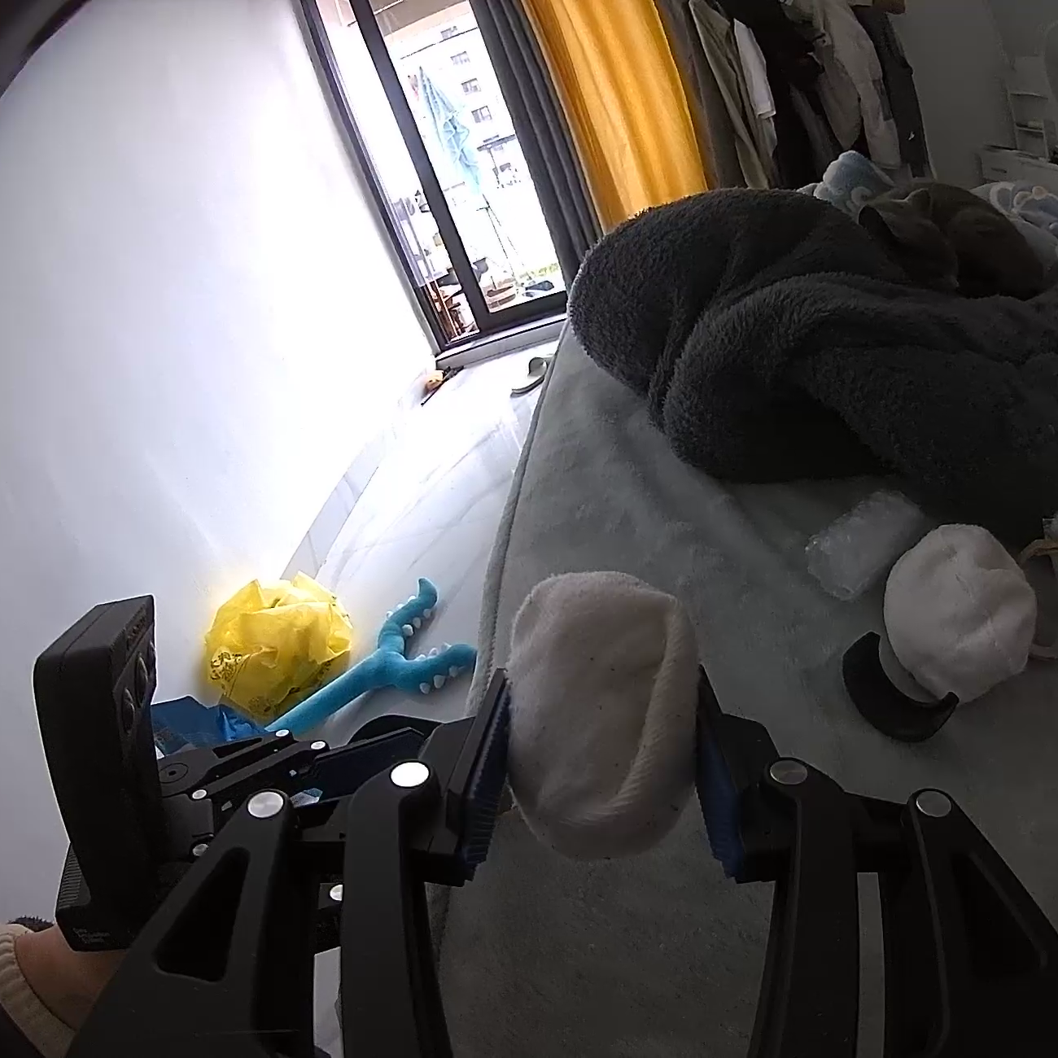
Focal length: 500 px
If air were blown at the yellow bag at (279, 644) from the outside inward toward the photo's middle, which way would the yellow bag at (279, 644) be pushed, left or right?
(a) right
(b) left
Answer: a
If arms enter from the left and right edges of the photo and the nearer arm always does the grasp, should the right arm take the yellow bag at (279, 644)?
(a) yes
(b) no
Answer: b
